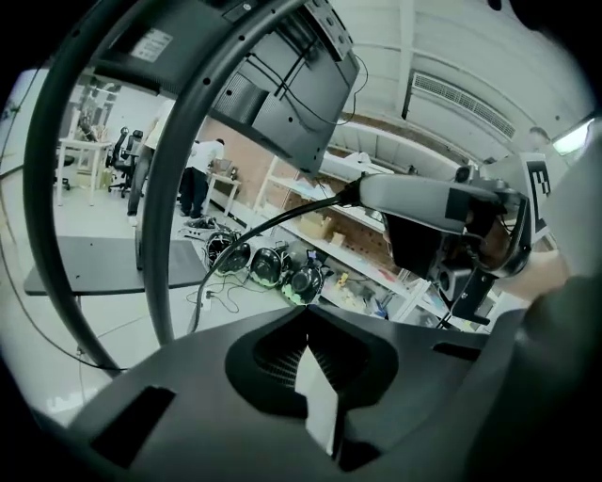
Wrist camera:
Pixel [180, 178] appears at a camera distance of 0.16 meters.
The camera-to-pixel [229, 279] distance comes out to 1.20 meters.
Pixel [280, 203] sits 2.29 meters from the camera.
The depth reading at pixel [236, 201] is 2.67 meters.
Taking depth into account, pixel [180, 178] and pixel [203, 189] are 2.09 meters apart.
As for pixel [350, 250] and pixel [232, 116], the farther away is pixel [350, 250].
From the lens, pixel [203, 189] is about 1.73 meters away.
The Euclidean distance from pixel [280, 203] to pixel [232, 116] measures 2.10 meters.
